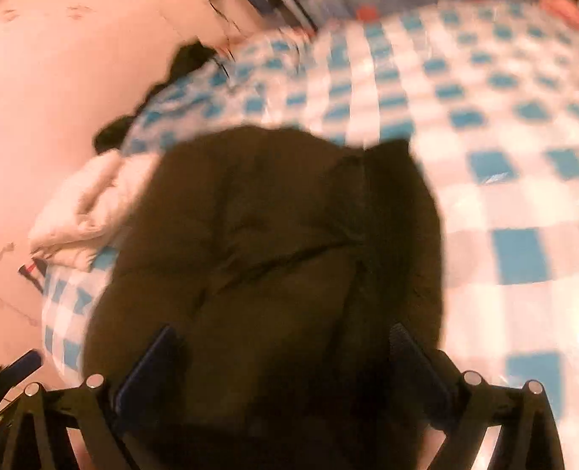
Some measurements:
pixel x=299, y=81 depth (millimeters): 611
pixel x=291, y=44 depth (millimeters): 699
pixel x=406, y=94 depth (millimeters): 405
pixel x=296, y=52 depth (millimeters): 700
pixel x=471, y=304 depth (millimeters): 160
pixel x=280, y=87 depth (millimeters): 623
